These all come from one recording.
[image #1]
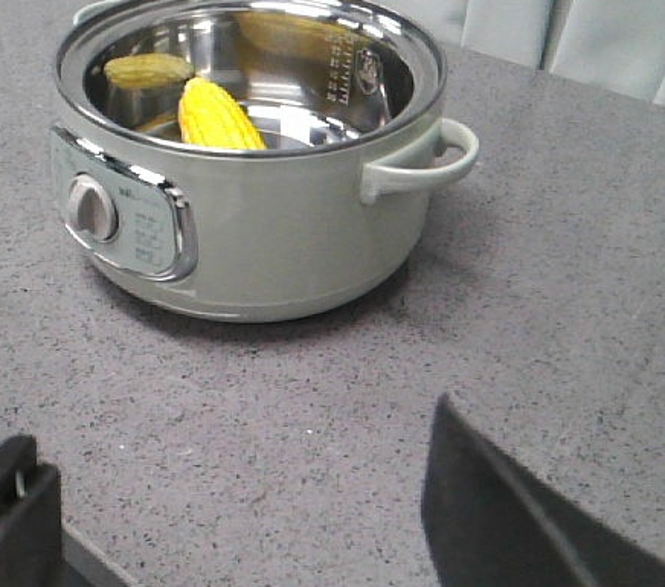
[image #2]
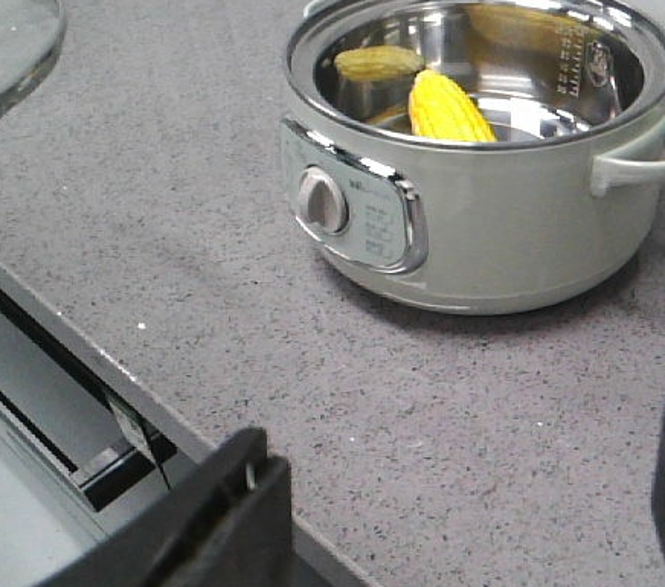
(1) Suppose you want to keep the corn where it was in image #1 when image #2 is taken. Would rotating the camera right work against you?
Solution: No
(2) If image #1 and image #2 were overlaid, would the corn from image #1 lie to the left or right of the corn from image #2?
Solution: Left
